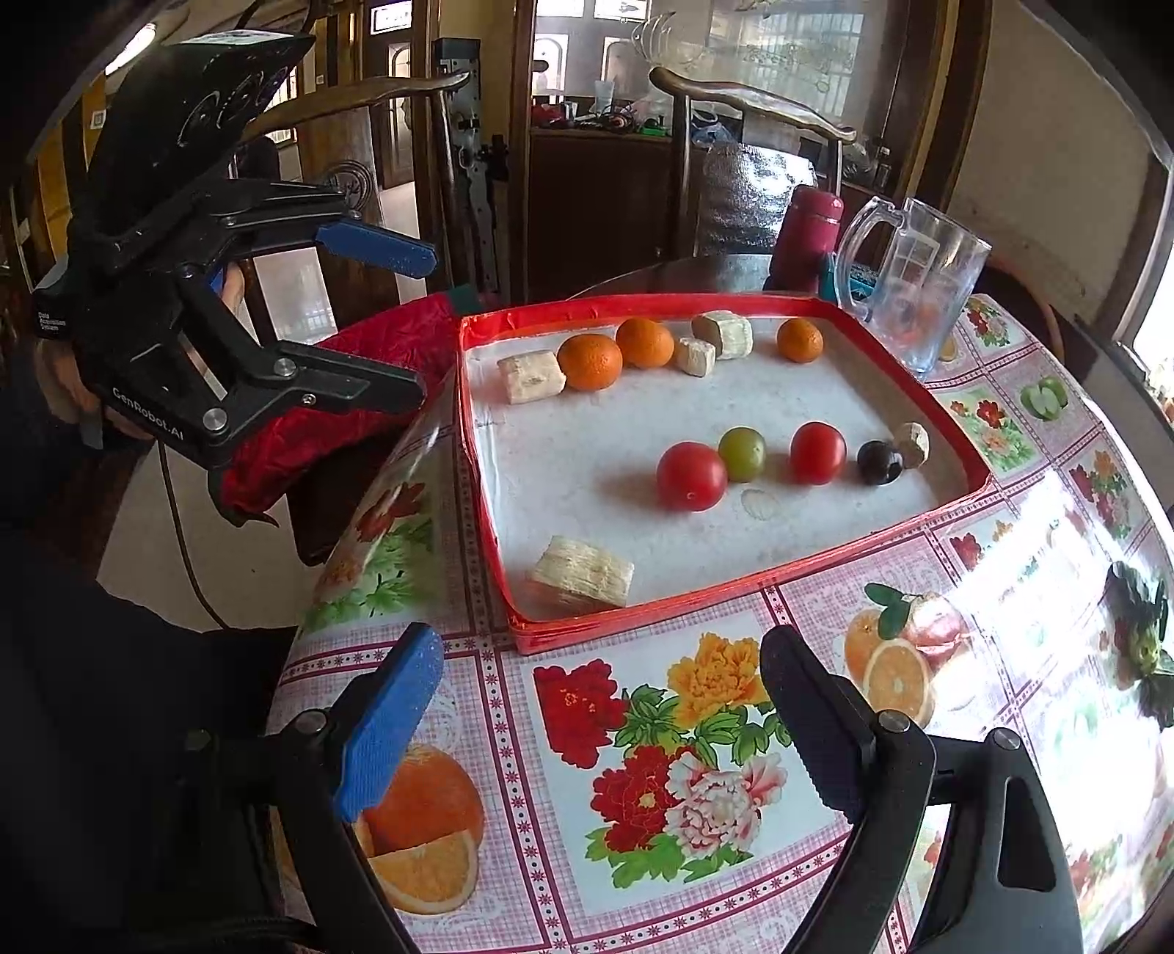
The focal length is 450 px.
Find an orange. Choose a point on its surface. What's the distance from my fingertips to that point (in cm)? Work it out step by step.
Where the fingertips would meet: at (601, 628), depth ≈ 12.9 cm
Orange: at (588, 359), depth ≈ 23.5 cm
Ahead = object depth - fingertip depth = 23.5 - 12.9 = 10.6 cm
Right of the fingertips ≈ -0.6 cm
Down from the fingertips ≈ -11.5 cm
Total distance = √(ahead² + right² + down²) = √(10.6² + (-0.6)² + (-11.5)²) = 15.7 cm
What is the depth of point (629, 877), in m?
0.11
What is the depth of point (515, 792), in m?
0.13
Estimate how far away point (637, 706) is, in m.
0.15
